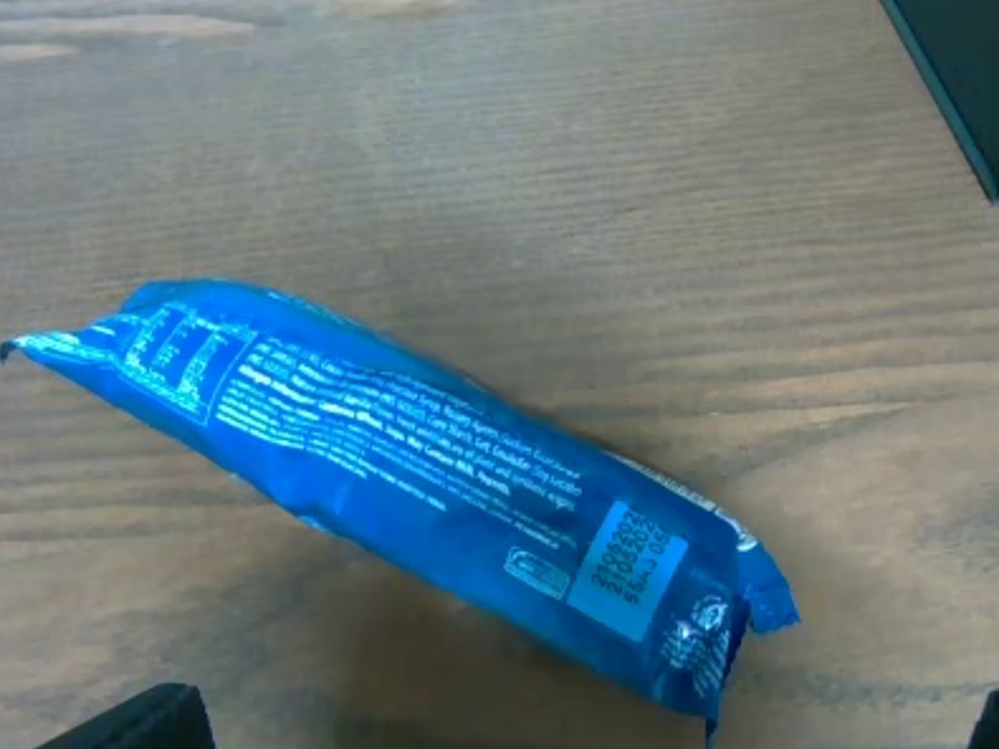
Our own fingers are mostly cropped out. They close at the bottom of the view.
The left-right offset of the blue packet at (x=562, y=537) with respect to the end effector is 3mm to the left.
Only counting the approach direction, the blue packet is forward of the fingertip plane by 70mm.
